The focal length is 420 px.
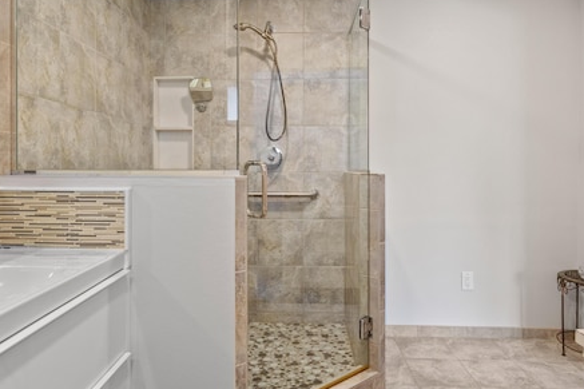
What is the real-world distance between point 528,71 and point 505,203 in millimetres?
946

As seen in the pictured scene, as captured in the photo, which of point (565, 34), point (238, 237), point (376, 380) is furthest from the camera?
point (565, 34)

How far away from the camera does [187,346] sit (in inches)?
61.5

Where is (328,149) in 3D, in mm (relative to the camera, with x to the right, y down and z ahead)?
(201, -258, 2369)

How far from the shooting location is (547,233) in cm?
304

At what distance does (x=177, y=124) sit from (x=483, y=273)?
241 cm

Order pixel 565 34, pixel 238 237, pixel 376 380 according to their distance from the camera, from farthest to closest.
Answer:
1. pixel 565 34
2. pixel 376 380
3. pixel 238 237

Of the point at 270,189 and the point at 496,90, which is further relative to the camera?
the point at 496,90

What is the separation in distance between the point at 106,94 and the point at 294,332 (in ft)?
4.97

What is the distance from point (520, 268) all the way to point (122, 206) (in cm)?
277

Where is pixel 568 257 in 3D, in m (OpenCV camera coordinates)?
(1.95, 0.44, 3.05)

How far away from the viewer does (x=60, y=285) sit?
1.09 m

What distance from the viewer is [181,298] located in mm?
1557

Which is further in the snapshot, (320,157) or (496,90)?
(496,90)

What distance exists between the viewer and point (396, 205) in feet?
10.0

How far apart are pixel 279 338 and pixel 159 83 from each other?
4.46ft

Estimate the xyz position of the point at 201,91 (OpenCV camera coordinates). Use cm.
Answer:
(-40, -45, 181)

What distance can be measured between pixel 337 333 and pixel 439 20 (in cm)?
226

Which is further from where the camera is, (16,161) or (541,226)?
(541,226)

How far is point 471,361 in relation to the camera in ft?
8.94

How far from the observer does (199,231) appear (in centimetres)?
155

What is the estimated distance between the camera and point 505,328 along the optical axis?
3.09m

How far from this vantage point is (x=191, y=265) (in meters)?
1.55
